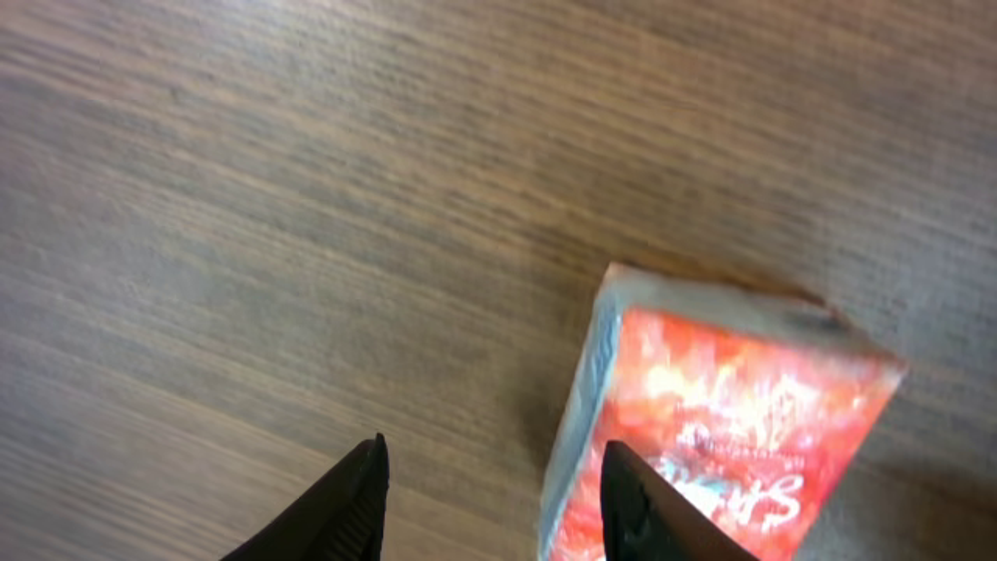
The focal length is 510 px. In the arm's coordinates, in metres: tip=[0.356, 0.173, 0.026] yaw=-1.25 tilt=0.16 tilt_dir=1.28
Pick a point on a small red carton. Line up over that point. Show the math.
Small red carton: at (720, 419)
Where the gripper would land: (512, 368)
Error right in the picture ≈ 0.044 m
Error up in the picture ≈ 0.005 m, ignoring height (the point only appears below the landing spot because of the viewpoint)
Picture right, in the arm's axes = (cos(yaw), sin(yaw)) = (cos(-1.25), sin(-1.25)) = (0.315, -0.949)
Picture up, in the arm's axes = (-sin(yaw), cos(yaw)) = (0.949, 0.315)
Move = error right · picture right + error up · picture up = 0.044 · (0.315, -0.949) + 0.005 · (0.949, 0.315) = (0.019, -0.040) m
New position = tip + move = (0.356, 0.173) + (0.019, -0.040) = (0.375, 0.133) m
Distance to move = √(0.019² + (-0.040)²) = 0.044 m
Lined up before moving (within 0.02 m)? 0.044 ≥ 0.02, so no
